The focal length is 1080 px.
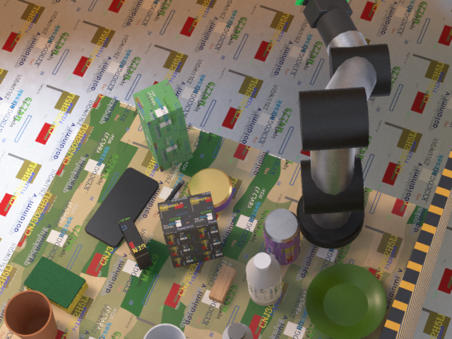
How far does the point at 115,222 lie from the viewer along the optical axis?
6.809ft

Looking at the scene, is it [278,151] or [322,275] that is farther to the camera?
[278,151]

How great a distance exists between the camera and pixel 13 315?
1934 millimetres

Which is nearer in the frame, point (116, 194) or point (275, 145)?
point (116, 194)

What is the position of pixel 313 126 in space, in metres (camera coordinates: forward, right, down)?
(1.700, 0.137, -0.068)

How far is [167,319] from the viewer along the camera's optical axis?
199.2 cm

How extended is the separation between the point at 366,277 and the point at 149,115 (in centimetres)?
49.6

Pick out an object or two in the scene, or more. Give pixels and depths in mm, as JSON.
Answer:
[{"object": "block", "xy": [222, 284], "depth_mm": 1993}, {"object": "cup", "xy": [30, 316], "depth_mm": 1990}]

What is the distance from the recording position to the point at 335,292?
1989 mm

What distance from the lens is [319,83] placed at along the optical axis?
10.324 ft

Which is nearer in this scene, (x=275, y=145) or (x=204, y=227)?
(x=204, y=227)

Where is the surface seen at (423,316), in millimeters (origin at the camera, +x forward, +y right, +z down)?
(2822, 516, 383)

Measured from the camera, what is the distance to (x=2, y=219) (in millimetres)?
3026

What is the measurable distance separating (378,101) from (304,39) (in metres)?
0.302

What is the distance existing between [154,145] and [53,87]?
1.259 metres

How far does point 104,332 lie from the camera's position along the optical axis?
1989 millimetres

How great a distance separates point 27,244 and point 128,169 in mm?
244

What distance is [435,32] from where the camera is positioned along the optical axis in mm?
3196
